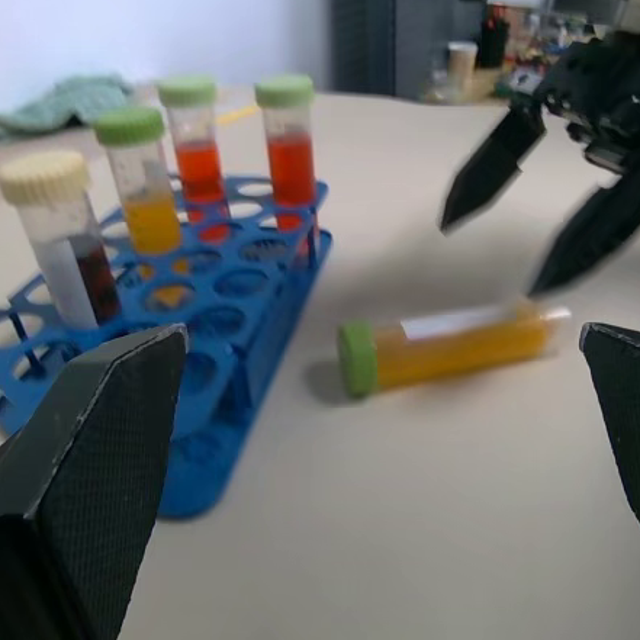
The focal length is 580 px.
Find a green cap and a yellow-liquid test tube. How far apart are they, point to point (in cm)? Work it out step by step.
Green cap: at (129, 125), depth ~ 27.5 cm
Yellow-liquid test tube: at (415, 350), depth ~ 26.4 cm
Gap in the image plane ~ 17.2 cm
Depth gap = 27.5 - 26.4 = 1.1 cm
Total distance = sqrt(gap in the image plane**2 + depth gap**2) = sqrt(17.2**2 + 1.1**2) = 17.2 cm
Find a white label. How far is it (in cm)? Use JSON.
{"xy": [457, 321], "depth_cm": 27.3}
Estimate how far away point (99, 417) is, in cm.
6.9
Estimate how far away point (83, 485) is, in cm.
6.4
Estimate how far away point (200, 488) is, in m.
0.226
